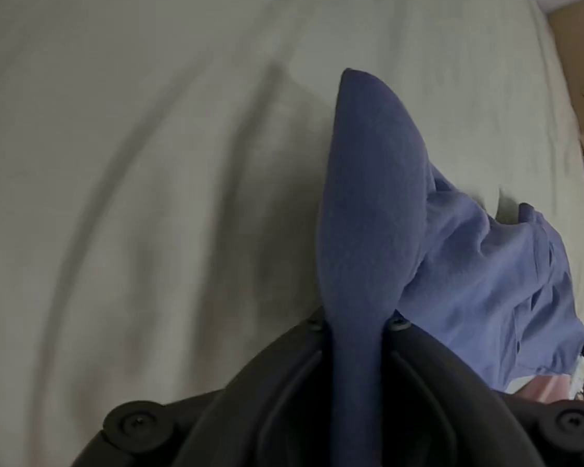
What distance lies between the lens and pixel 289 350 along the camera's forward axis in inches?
3.24

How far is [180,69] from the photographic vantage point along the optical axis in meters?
0.114

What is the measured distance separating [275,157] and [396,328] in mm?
91

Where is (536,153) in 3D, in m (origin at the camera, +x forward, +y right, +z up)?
(0.310, 0.348, 0.105)

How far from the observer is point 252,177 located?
0.131 m

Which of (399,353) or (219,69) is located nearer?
(399,353)

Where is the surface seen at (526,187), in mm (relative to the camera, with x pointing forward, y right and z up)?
(280, 285, 47)

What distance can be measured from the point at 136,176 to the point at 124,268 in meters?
0.036

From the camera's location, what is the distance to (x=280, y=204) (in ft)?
0.453

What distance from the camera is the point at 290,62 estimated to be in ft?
0.455

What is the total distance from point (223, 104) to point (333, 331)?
0.343 feet

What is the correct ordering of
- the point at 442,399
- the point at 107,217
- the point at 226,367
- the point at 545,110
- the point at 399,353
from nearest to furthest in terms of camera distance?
the point at 442,399 < the point at 399,353 < the point at 107,217 < the point at 226,367 < the point at 545,110

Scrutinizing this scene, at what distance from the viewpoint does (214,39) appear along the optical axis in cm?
12.0

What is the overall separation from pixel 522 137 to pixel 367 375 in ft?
1.230

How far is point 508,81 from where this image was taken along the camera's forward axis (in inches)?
10.98

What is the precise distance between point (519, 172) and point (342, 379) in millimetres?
333

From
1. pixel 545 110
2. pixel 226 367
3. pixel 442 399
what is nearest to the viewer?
pixel 442 399

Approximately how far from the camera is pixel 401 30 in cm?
18.0

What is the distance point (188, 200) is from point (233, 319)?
5.3 centimetres

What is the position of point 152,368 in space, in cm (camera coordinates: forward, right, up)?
(11.0, -6.0, -5.7)

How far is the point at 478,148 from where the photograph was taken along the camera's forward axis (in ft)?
0.734

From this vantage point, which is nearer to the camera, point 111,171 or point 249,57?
point 111,171

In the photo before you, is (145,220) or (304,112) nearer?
(145,220)
